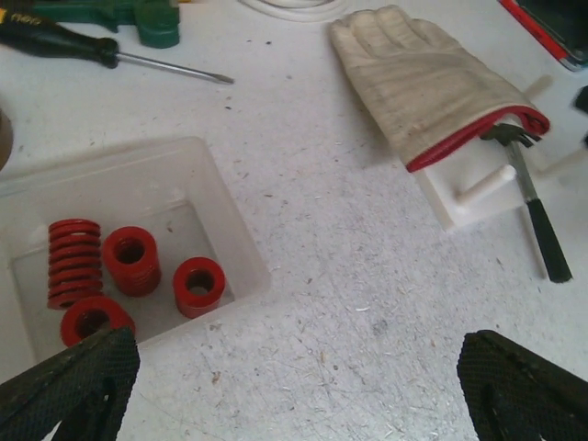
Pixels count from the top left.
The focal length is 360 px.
* **the black-handled screwdriver @ column 35, row 36 left/right from fingers:** left 21.0 centimetres
* **the black-handled screwdriver @ column 35, row 36 approach depth from the fingertips:** 23.9 centimetres
* **the black-handled screwdriver @ column 35, row 36 vertical offset from gripper line, end-effector frame:** up 8.5 centimetres
